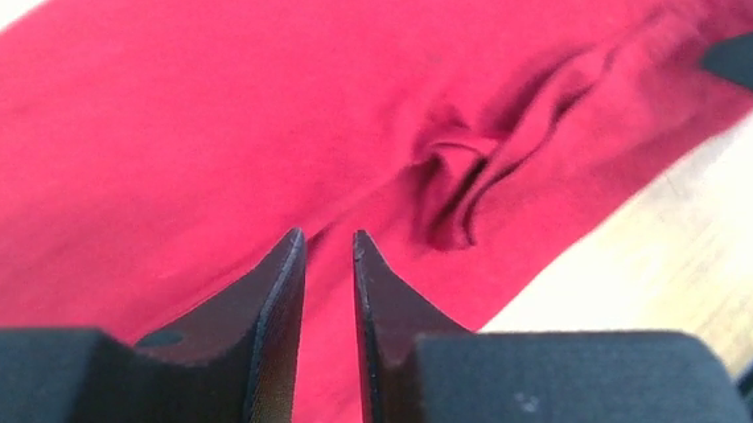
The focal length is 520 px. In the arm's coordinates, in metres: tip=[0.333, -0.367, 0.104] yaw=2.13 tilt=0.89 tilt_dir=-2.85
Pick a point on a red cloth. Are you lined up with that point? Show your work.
Red cloth: pixel (433, 50)
Where the gripper would land if lowered vertically: (276, 213)
Offset right in the image ≈ 0.077 m
Offset up in the image ≈ 0.076 m
Image right, in the arm's axes = (cos(yaw), sin(yaw)) = (cos(2.13), sin(2.13)) = (-0.531, 0.848)
Image up, in the arm's axes = (-sin(yaw), cos(yaw)) = (-0.848, -0.531)
Move = offset right × image right + offset up × image up = 0.077 × (-0.531, 0.848) + 0.076 × (-0.848, -0.531) = (-0.105, 0.025) m
Target = tip + move = (0.333, -0.367) + (-0.105, 0.025) = (0.228, -0.342) m
Distance to move = √((-0.105)² + 0.025²) = 0.108 m
Lined up (within 0.02 m)? 0.108 ≥ 0.02, so no
